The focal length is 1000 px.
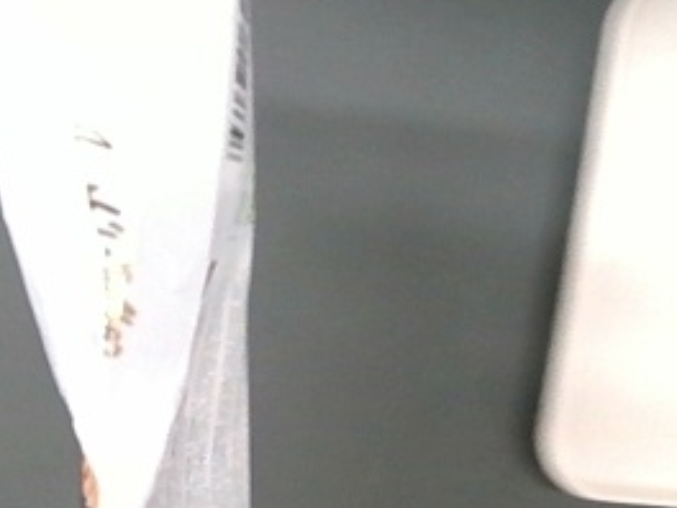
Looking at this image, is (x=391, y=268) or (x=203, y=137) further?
(x=391, y=268)

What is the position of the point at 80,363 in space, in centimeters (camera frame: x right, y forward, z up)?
(-3.3, 12.4, -1.4)

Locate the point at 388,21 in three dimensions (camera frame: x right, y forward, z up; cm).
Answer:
(2.2, 47.1, 10.8)

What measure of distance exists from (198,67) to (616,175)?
1.319 feet

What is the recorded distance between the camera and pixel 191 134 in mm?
125

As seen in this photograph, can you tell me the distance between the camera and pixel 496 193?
0.493 metres

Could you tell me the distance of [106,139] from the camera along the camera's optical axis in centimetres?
12.2

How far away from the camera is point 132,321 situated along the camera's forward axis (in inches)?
4.94

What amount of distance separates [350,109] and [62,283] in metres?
0.363

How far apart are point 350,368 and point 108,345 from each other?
382 millimetres

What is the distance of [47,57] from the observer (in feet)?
0.396

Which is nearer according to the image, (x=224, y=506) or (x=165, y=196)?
(x=165, y=196)

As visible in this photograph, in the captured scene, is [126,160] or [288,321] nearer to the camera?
[126,160]

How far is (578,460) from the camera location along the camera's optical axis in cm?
52.5

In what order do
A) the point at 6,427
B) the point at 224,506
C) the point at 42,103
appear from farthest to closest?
the point at 6,427 > the point at 224,506 > the point at 42,103

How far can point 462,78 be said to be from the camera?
0.480 meters

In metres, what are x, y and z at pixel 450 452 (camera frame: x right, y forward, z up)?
(0.055, 0.518, -0.101)

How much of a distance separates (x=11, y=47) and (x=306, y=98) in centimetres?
35.6

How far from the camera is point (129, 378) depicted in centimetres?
12.6

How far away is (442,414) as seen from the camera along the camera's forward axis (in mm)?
513

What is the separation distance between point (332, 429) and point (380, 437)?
0.082ft

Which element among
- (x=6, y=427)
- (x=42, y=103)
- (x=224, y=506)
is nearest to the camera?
(x=42, y=103)
